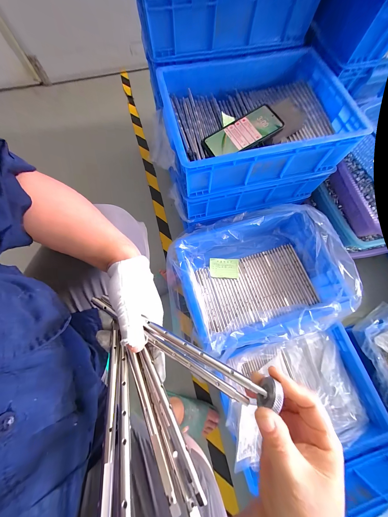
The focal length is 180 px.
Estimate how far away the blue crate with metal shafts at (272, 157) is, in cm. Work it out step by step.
Edges: (167, 136), (356, 104)
Actual size ~ 47.8 cm
Size in pixels = sqrt((356 - 167)**2 + (136 - 104)**2) = 192 px
Depth = focal length * actual size / size in pixels = 180 * 47.8 / 192 = 44.8 cm
